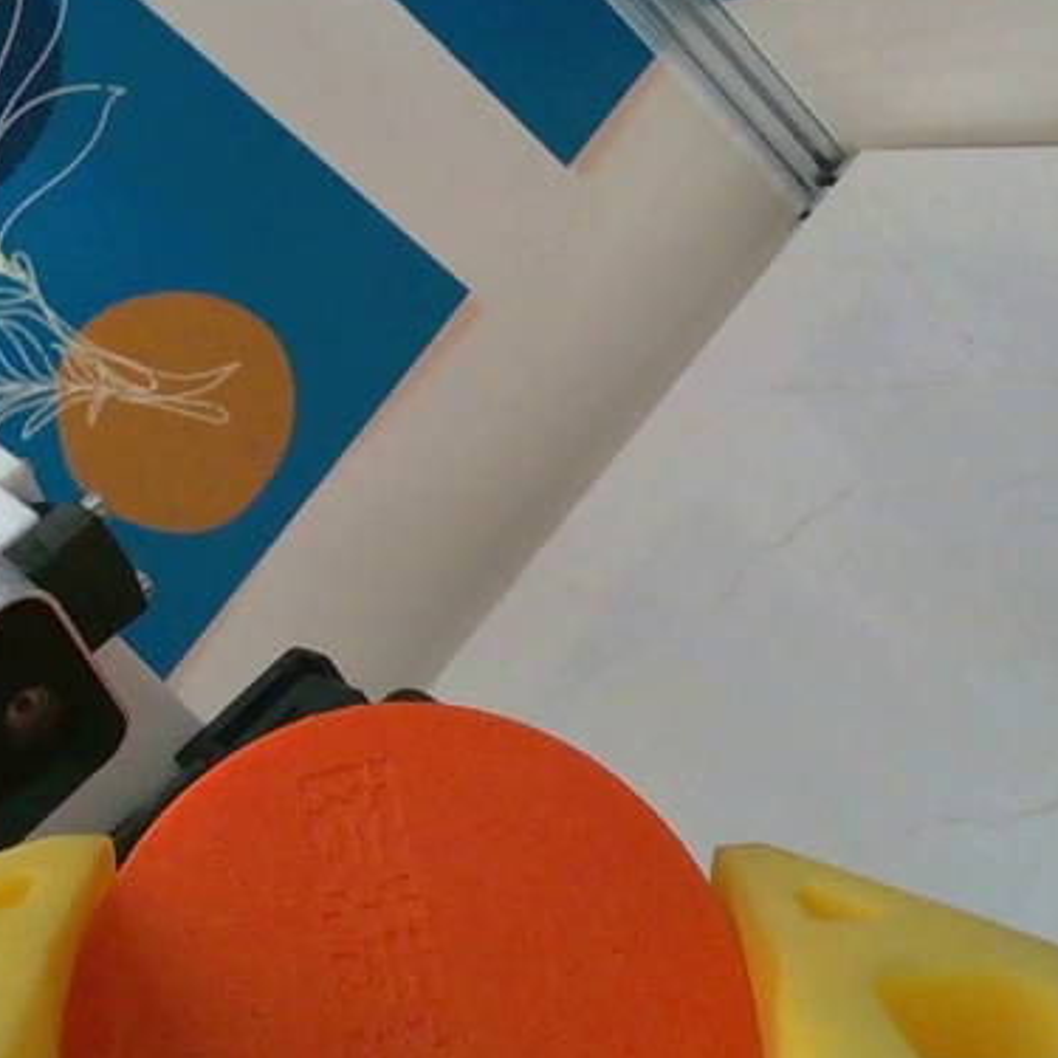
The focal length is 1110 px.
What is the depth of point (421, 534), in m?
0.807
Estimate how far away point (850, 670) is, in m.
0.493
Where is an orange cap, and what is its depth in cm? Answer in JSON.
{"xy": [413, 946], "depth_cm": 7.7}
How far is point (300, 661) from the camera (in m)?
0.216
